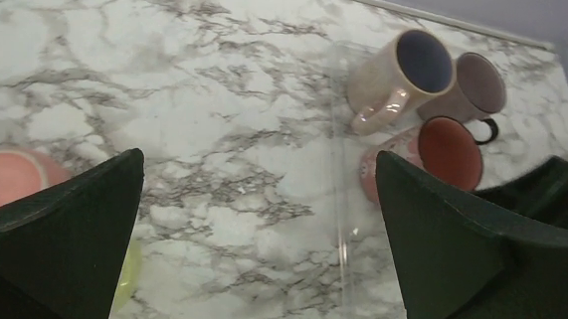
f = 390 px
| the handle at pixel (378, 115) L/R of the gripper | right |
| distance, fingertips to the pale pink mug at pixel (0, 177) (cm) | 22.7 |
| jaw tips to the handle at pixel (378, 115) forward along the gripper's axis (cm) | 19.6 |
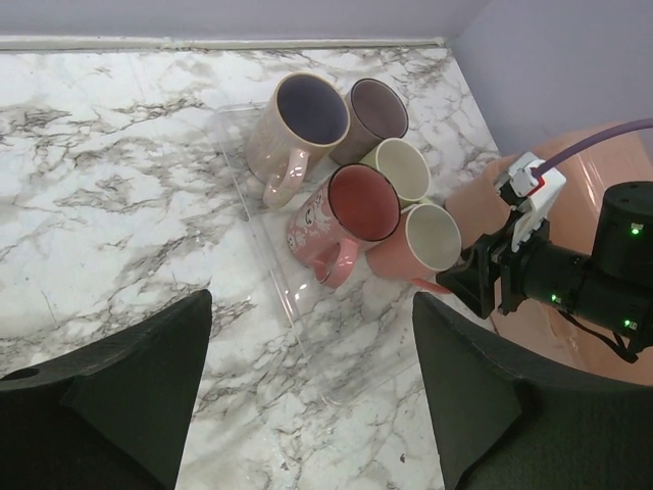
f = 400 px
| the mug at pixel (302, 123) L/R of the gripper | left |
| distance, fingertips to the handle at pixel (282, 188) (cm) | 27.8 |
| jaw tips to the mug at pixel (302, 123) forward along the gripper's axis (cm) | 30.0 |
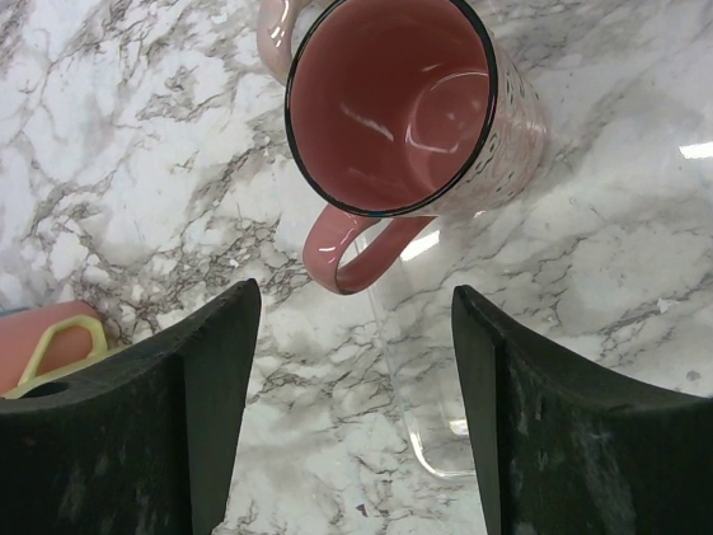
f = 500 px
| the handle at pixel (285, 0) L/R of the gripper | left |
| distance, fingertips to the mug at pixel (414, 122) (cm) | 16.7 |
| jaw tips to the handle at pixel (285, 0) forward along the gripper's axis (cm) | 13.9 |
